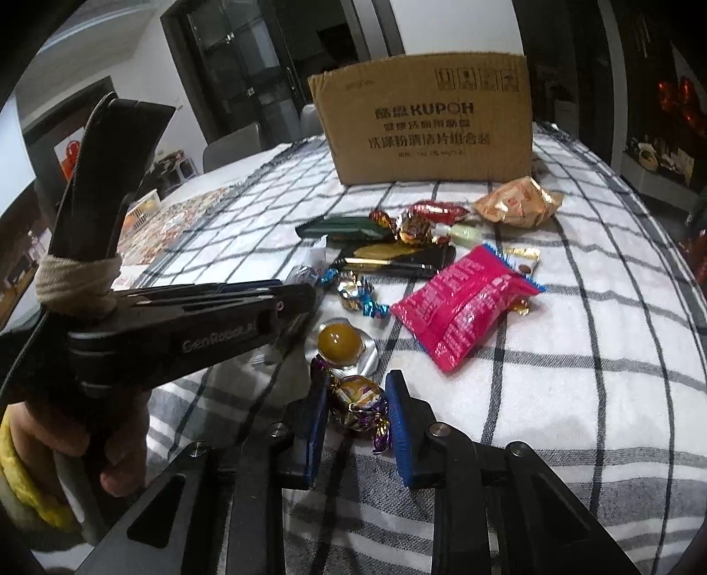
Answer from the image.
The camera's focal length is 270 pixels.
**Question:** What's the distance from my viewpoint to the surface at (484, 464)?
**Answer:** around 5.9 centimeters

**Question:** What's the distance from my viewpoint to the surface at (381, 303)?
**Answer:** around 17.5 centimeters

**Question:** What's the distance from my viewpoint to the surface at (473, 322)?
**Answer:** around 12.6 centimeters

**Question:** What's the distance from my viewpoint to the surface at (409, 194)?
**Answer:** around 27.2 centimeters

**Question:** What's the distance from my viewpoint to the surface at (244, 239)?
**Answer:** around 30.0 centimeters

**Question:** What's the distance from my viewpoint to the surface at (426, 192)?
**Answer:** around 26.7 centimeters

